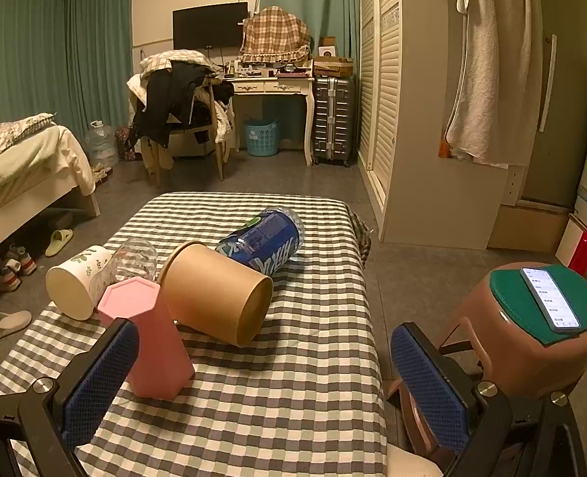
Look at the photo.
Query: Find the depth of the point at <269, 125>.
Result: Depth: 7.9 feet.
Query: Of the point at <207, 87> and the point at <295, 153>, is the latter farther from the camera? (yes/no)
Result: Yes.
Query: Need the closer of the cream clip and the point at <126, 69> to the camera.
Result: I don't see any cream clip in this image.
